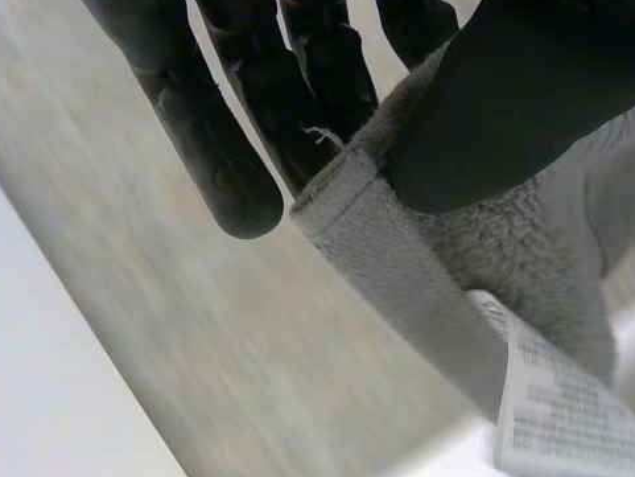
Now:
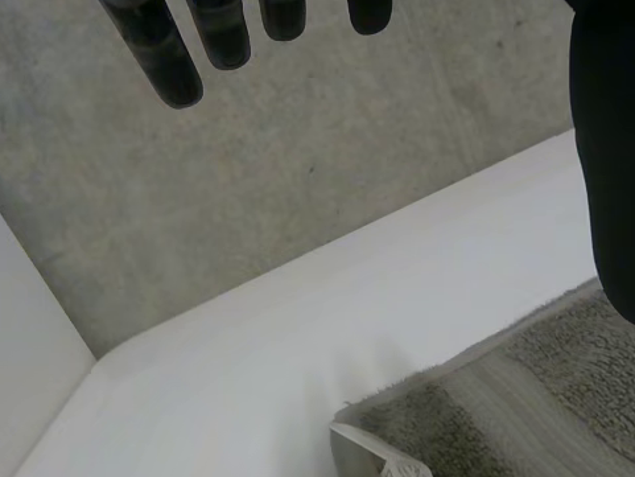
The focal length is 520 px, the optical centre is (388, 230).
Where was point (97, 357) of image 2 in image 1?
out of view
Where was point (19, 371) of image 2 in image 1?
out of view
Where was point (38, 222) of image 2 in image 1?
[189, 428]
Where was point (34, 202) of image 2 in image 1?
[184, 408]
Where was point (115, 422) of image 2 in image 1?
out of view
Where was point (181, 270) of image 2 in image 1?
[333, 460]
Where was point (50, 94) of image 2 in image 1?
[193, 297]
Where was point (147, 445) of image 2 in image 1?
out of view
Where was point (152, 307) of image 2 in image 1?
out of view
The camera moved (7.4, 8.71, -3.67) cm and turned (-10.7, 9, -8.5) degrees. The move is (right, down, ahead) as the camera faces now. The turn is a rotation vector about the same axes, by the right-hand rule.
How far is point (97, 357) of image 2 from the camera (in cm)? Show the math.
In image 1: out of view, so can't triangulate
Estimated depth ≈ 67.4 cm
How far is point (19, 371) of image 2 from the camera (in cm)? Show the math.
In image 1: out of view, so can't triangulate
Estimated depth ≈ 50.7 cm
